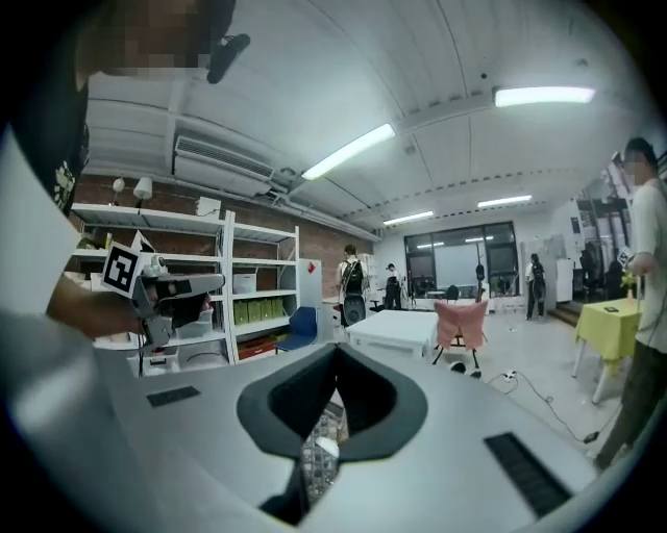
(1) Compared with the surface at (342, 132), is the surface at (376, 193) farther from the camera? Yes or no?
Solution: yes
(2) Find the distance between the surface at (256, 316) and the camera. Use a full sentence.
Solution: The range from the camera to the surface at (256, 316) is 2.03 metres.
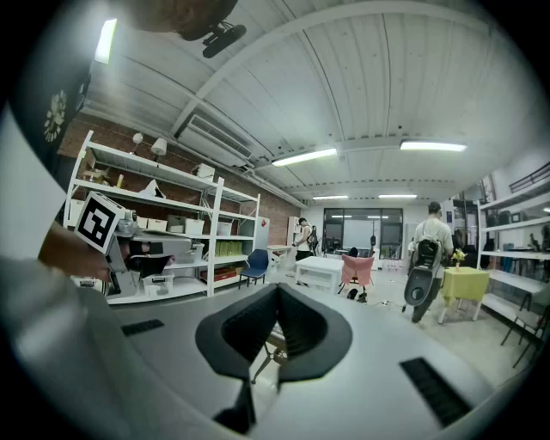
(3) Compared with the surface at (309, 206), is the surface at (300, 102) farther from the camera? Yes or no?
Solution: no
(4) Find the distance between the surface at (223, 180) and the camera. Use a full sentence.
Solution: The range from the camera to the surface at (223, 180) is 2.08 metres.
